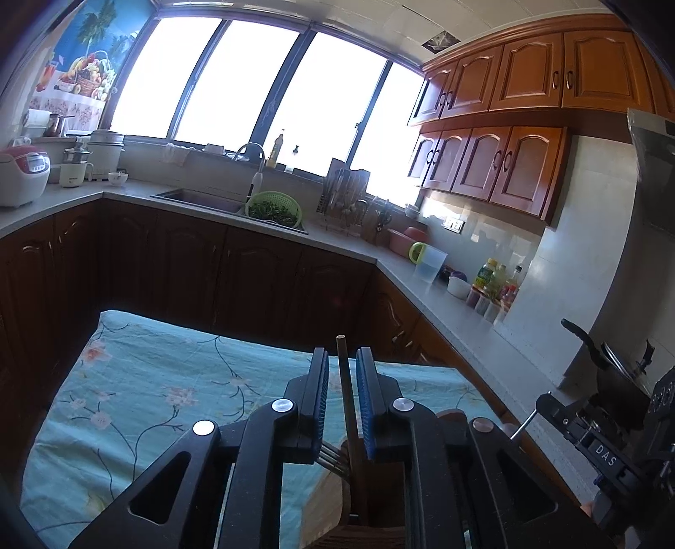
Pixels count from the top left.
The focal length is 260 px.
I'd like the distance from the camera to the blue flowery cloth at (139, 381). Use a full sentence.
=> The camera is separated from the blue flowery cloth at (139, 381) by 25.3 centimetres.
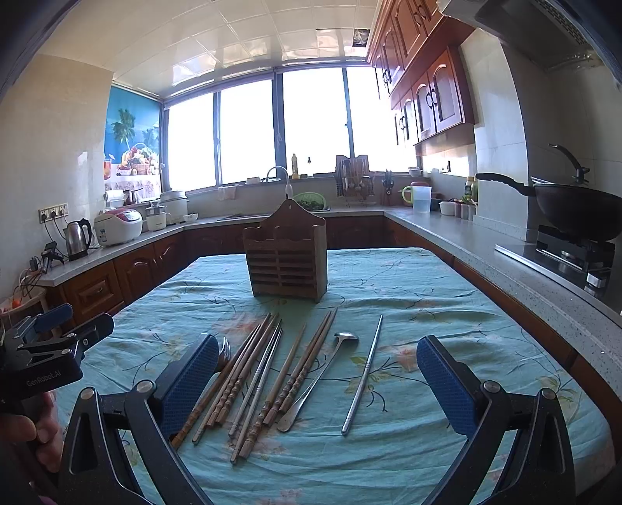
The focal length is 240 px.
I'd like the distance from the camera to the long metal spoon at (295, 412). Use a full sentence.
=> The camera is separated from the long metal spoon at (295, 412) by 19.2 centimetres.
